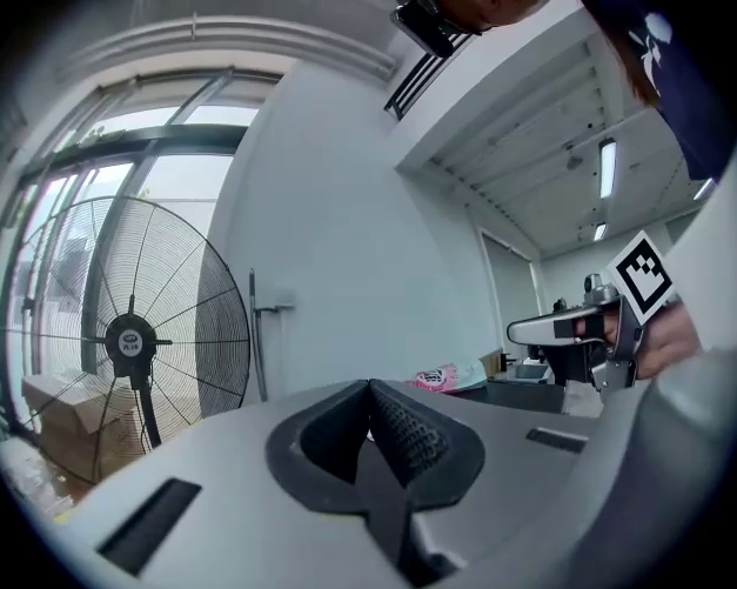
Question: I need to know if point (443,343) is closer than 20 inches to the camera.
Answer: No.

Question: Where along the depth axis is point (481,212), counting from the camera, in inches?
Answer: 87.4 inches.

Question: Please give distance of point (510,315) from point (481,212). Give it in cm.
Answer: 153.1 centimetres.

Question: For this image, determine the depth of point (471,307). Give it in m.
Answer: 1.443 metres.

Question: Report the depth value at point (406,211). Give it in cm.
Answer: 131.3 centimetres.

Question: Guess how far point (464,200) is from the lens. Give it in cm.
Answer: 197.1 centimetres.

